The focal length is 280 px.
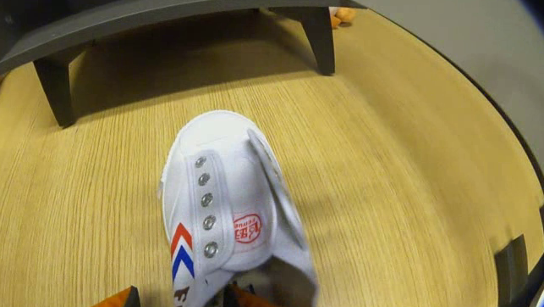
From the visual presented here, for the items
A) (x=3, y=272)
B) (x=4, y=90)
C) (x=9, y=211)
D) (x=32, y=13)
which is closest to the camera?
(x=3, y=272)

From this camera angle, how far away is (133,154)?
222 millimetres

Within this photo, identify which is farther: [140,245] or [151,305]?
[140,245]

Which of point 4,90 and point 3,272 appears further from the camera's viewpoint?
point 4,90

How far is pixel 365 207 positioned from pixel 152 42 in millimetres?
365

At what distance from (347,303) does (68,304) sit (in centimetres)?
20.4

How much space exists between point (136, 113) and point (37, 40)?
135 millimetres

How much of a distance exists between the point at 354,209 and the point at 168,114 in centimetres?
19.6

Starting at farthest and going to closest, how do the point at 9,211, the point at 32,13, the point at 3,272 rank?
the point at 32,13 > the point at 9,211 > the point at 3,272

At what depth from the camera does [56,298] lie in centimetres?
13.1

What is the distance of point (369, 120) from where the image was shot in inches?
10.82

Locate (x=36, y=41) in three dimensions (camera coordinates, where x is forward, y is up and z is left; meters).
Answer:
(0.158, 0.124, 0.189)

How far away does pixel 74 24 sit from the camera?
174mm

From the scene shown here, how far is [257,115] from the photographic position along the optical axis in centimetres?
26.2

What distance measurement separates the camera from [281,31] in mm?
381

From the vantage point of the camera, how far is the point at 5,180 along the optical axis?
18.8cm

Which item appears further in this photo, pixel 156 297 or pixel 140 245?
pixel 140 245

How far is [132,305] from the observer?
0.105 meters

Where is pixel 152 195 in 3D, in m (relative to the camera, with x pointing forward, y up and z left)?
(0.200, -0.037, 0.092)

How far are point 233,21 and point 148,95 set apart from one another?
8.99 inches

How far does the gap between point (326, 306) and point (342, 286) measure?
0.019 metres

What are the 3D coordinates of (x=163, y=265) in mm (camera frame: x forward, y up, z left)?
(166, -89, 71)

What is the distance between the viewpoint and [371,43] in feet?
1.277
